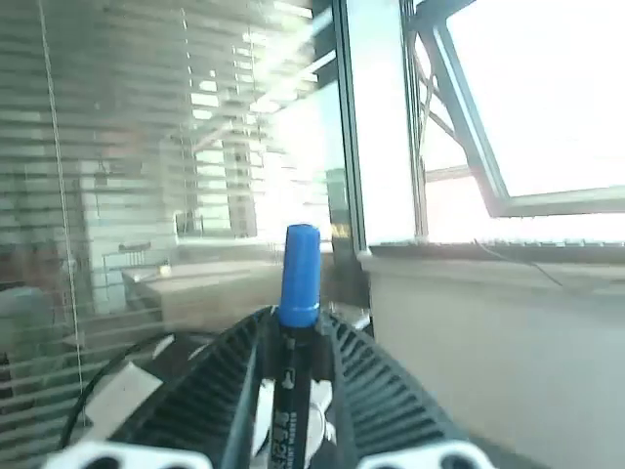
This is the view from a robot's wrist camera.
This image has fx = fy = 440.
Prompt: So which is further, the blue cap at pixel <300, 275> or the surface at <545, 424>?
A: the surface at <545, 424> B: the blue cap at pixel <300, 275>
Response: A

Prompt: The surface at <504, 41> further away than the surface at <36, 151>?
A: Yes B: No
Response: A

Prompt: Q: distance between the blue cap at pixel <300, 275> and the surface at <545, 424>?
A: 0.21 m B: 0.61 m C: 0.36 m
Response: B

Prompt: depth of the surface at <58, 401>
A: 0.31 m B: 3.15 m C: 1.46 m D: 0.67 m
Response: D

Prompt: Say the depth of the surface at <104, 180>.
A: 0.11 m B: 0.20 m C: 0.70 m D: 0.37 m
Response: C

